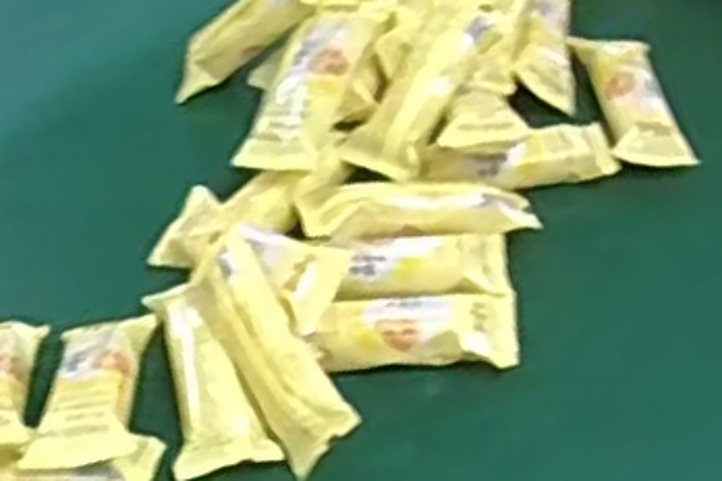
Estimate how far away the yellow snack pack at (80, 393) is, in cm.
64.3
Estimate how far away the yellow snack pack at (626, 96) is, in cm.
81.7
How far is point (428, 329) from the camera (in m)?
0.675
